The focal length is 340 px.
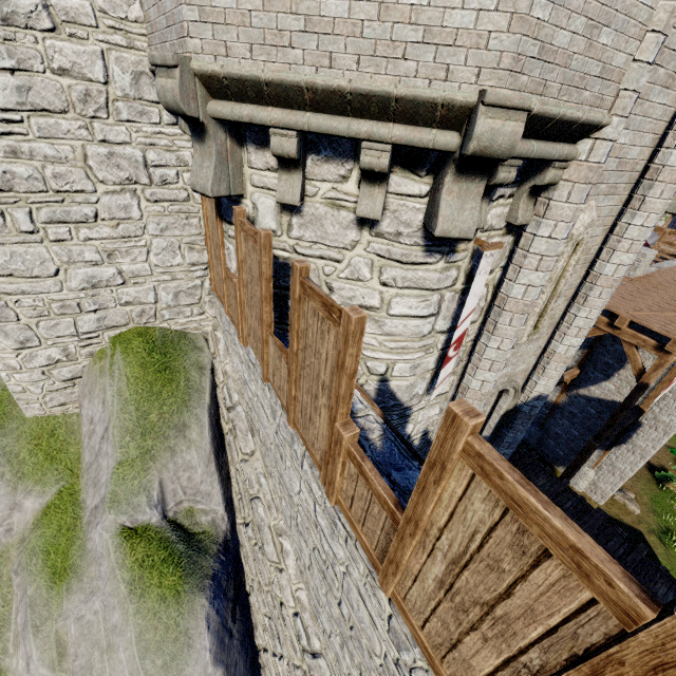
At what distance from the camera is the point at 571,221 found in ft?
15.3

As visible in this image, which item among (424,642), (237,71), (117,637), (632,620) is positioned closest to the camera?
(632,620)

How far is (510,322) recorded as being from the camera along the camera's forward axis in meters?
5.55

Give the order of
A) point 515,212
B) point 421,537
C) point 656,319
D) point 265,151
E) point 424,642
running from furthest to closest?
point 656,319
point 515,212
point 265,151
point 424,642
point 421,537

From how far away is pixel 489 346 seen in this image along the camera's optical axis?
588 cm

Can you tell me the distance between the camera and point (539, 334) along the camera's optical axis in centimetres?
721

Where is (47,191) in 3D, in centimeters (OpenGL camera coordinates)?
(-449, 226, -521)

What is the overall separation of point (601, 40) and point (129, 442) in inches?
340

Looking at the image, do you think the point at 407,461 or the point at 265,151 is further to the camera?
the point at 265,151

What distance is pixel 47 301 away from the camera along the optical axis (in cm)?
598

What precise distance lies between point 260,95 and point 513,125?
2587 millimetres

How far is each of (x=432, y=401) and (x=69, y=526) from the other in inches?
294

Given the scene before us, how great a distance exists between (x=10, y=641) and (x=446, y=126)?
11249mm

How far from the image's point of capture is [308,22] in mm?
3117

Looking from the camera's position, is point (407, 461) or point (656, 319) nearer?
point (407, 461)

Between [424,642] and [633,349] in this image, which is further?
[633,349]

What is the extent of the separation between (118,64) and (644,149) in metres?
8.35

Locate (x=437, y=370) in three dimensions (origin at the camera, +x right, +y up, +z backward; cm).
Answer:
(183, -59, -621)

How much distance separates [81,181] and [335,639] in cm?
791

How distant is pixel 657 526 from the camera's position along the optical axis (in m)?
15.3

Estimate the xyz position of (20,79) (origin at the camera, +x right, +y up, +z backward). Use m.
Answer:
(-4.22, 3.43, -4.49)

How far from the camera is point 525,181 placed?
177 inches

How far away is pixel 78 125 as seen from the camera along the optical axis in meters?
5.00
